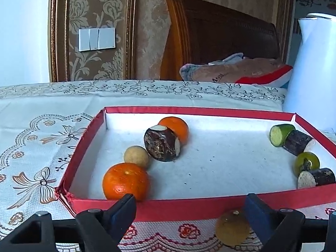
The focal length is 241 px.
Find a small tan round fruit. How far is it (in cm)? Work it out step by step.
Location: (136, 155)
Edge pixels: (124, 151), (150, 160)
Span in pixels = √((150 − 124)² + (160 − 151)²) = 28 px
True span ≈ 3.0 cm
Depth = focal length × true span / span in pixels = 241 × 3.0 / 28 = 25.8 cm
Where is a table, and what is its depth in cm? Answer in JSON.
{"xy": [17, 120], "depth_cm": 34.4}
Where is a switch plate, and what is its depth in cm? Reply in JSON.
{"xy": [96, 39], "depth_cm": 85.3}
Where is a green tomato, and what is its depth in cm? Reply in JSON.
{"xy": [307, 161], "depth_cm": 25.1}
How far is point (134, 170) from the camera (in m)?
0.21
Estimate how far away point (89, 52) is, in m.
0.85
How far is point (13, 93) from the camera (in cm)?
48.4
